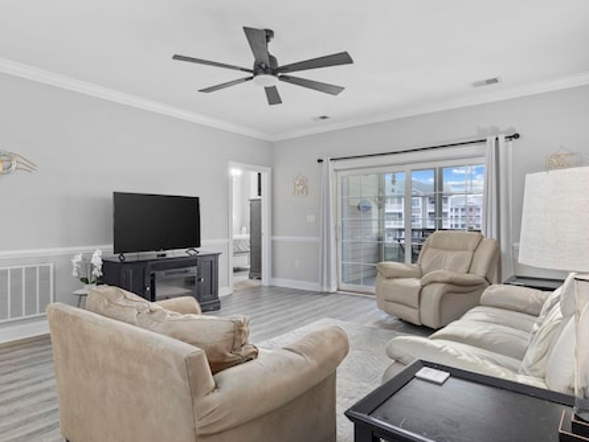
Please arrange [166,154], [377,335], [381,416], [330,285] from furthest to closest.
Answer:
[330,285], [166,154], [377,335], [381,416]

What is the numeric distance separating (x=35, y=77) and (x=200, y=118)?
2221 millimetres

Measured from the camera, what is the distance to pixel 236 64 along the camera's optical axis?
12.9 ft

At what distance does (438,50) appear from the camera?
12.4 feet

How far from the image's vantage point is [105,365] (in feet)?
5.33

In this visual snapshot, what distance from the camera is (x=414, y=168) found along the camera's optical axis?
5755mm

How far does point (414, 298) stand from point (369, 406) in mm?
3122

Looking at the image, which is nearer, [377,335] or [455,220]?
[377,335]

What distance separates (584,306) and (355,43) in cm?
291

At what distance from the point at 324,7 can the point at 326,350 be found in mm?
2456

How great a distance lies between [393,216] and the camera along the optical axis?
6.00 meters

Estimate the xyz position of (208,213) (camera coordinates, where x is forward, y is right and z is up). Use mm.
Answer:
(5966, -1323, 110)

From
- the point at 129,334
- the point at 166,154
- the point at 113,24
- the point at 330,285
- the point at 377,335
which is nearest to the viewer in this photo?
the point at 129,334

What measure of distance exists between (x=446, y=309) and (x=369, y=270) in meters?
2.34

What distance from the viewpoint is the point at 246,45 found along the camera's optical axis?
11.6 ft

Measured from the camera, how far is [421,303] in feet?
13.5

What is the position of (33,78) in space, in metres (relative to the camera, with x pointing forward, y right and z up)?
(3.99, -2.72, 1.48)

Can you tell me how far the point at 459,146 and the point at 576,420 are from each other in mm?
4701

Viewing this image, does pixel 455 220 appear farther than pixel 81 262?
Yes

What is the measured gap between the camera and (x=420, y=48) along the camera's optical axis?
3718 mm

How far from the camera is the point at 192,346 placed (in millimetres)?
1400

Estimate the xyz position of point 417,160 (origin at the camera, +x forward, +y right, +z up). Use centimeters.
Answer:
(571, 173, 85)

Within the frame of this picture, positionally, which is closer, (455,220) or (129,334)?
(129,334)
